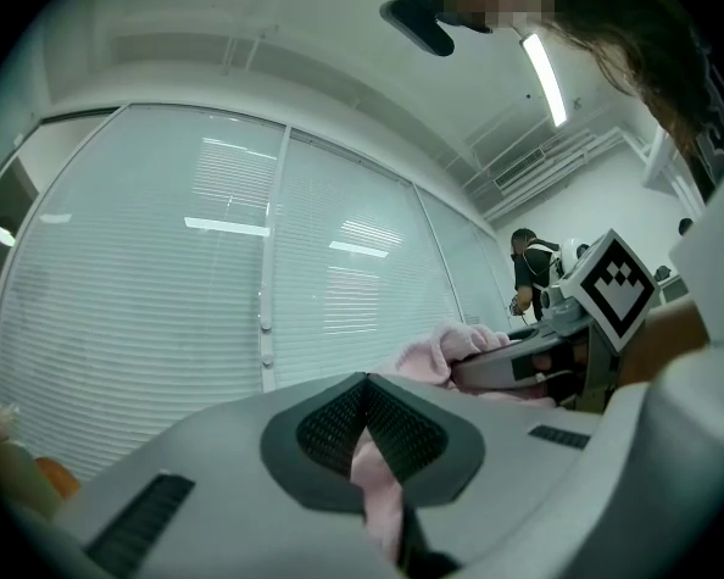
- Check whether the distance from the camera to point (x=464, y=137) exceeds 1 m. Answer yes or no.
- Yes
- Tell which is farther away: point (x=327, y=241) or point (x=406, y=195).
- Farther: point (x=406, y=195)
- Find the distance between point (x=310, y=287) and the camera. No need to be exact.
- Close to 0.6 m.
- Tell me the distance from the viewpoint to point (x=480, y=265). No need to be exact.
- It's about 1.8 m away.
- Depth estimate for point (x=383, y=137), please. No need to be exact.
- Maybe 1.6 m.
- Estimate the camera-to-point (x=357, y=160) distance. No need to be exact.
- It's roughly 1.2 m from the lens.
